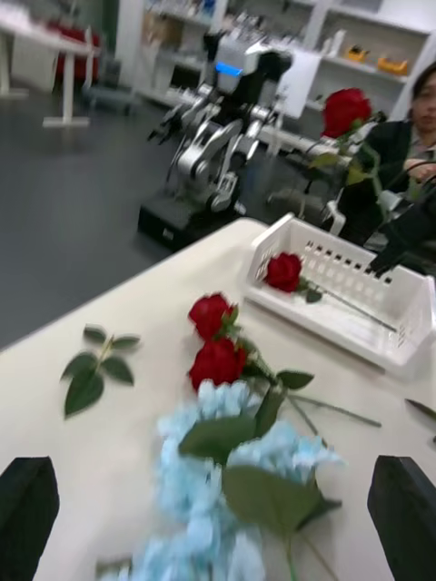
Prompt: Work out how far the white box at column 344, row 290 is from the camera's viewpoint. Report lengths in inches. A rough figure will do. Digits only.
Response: 34

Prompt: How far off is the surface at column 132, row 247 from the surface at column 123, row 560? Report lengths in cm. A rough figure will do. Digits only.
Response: 210

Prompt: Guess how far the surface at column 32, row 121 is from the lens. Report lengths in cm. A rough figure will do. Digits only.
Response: 384

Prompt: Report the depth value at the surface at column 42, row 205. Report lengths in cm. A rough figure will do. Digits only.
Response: 245

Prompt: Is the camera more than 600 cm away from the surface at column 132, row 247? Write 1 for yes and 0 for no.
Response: 0

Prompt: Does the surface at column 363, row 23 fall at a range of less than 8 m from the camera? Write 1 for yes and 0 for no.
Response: 1

